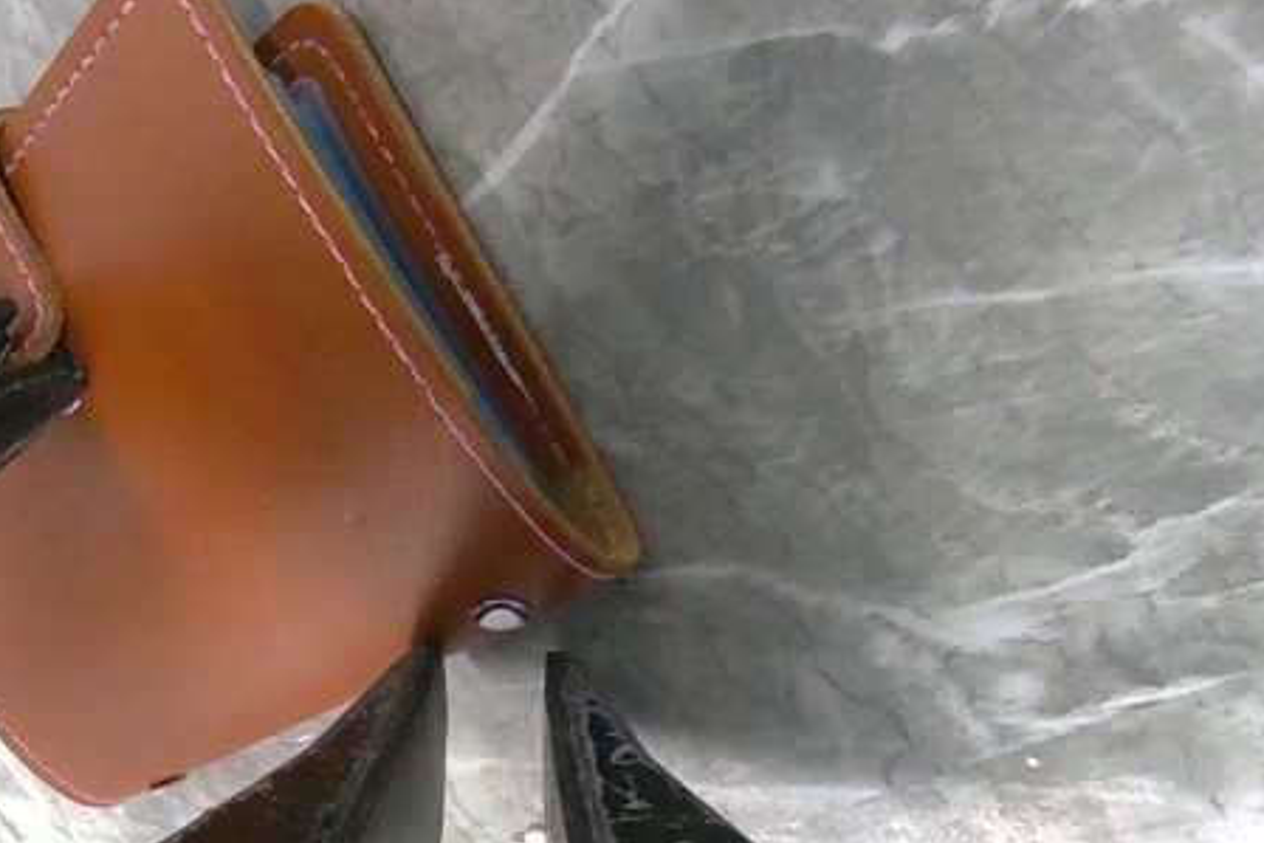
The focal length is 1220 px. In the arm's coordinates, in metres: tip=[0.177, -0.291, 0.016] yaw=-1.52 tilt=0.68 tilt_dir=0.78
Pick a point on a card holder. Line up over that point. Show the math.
Card holder: pixel (320, 491)
Spot straight below the gripper: (521, 660)
Error right in the image ~ -0.019 m
Error up in the image ~ 0.024 m
Image right, in the arm's axes = (cos(yaw), sin(yaw)) = (cos(-1.52), sin(-1.52)) = (0.051, -0.999)
Image up, in the arm's axes = (-sin(yaw), cos(yaw)) = (0.999, 0.051)
Move = error right * image right + error up * image up = -0.019 * (0.051, -0.999) + 0.024 * (0.999, 0.051) = (0.023, 0.020) m
New position = tip + move = (0.177, -0.291) + (0.023, 0.020) = (0.200, -0.271) m
Length of the move = sqrt(0.023**2 + 0.020**2) = 0.030 m
Lined up already (within 0.02 m)? 0.030 >= 0.02, so no
